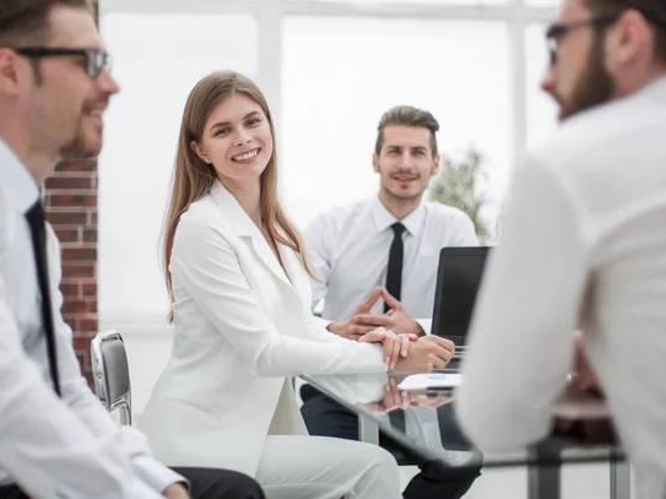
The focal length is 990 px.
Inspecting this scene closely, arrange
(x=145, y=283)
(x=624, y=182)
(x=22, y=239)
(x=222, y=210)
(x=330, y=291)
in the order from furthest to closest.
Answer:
(x=145, y=283)
(x=330, y=291)
(x=222, y=210)
(x=22, y=239)
(x=624, y=182)

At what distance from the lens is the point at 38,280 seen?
1457mm

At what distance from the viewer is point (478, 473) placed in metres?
3.05

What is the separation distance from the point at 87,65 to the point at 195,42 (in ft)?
13.9

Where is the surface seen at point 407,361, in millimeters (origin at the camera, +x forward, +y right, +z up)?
(2522, 191, -286)

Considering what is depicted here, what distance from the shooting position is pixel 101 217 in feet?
18.3

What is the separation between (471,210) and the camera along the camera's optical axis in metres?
5.77

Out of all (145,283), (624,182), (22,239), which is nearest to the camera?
(624,182)

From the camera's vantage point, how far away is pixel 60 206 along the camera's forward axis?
4.47 metres

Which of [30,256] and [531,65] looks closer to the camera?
[30,256]

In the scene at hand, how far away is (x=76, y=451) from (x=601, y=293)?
71 cm

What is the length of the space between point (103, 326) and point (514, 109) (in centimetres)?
274

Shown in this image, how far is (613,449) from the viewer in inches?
48.5

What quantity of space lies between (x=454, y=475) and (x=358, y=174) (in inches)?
125

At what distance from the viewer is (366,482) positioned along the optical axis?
2.27 metres

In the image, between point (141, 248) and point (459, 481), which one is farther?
point (141, 248)

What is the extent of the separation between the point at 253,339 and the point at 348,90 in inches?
148

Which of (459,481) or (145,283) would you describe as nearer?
(459,481)

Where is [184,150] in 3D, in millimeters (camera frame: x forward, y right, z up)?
(2601, -392, 262)

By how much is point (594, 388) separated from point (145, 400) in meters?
4.57

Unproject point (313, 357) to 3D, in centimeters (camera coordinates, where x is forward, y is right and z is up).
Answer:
(235, -5, -26)

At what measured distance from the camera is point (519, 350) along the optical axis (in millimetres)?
1046

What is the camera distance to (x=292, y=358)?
7.55 ft
